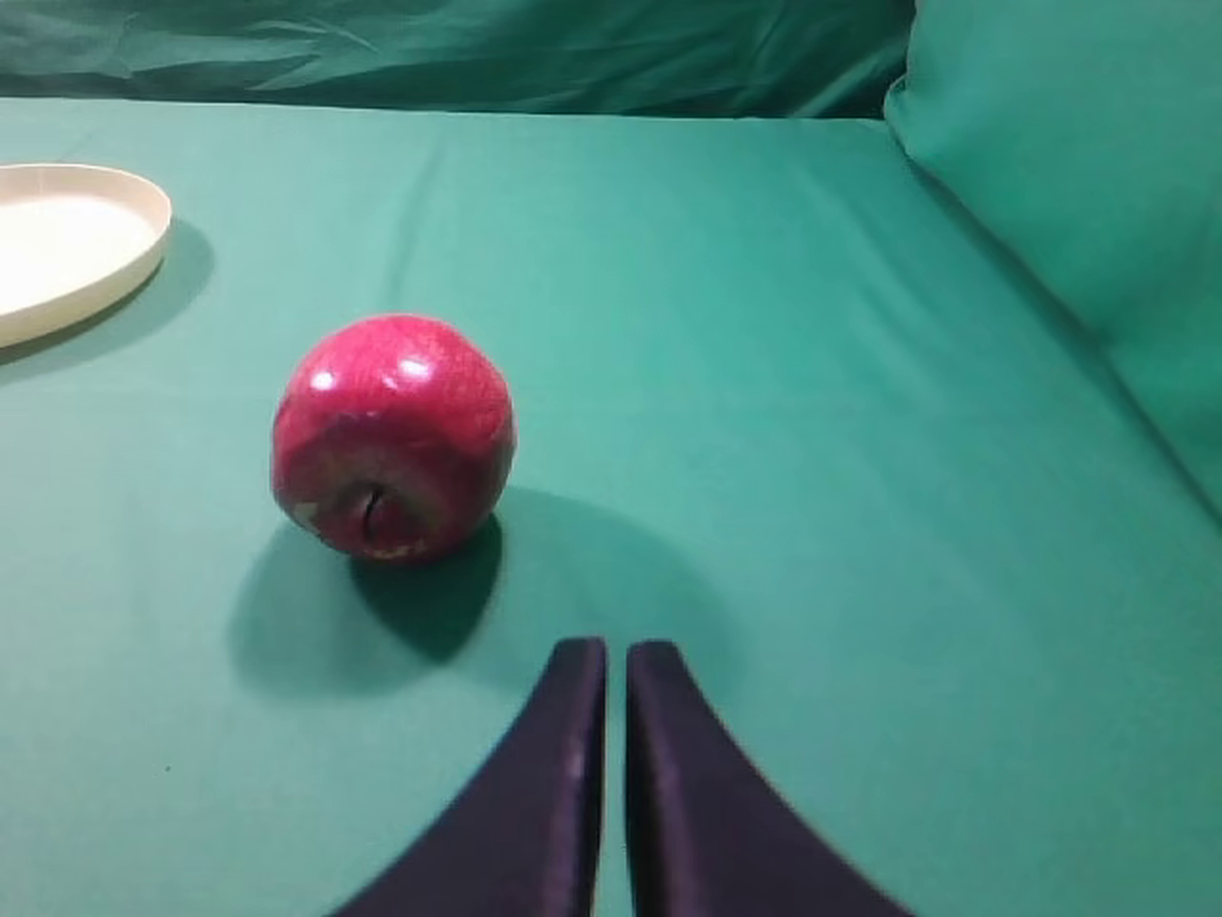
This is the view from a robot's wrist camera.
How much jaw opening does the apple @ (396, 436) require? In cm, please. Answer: About 7.2 cm across.
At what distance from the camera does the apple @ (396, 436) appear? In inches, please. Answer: 10.8 in, roughly.
